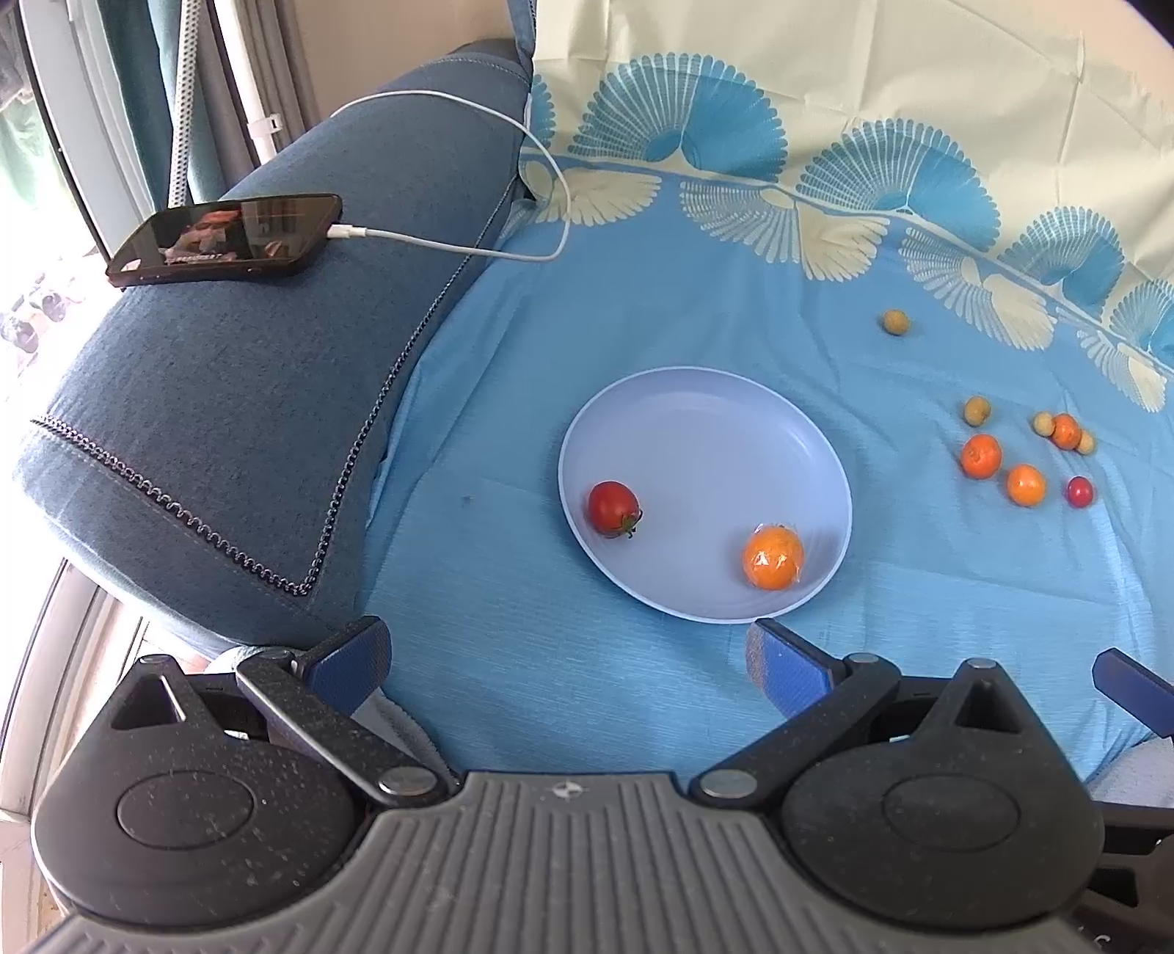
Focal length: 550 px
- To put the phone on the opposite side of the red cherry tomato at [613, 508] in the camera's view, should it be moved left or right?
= right
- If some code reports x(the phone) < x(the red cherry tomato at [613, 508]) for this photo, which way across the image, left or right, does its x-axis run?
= right
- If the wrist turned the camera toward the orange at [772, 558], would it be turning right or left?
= right
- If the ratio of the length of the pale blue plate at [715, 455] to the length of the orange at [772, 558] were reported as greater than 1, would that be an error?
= no
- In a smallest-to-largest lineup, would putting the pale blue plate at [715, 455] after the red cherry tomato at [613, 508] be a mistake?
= no
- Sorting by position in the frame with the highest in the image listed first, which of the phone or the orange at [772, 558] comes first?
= the phone
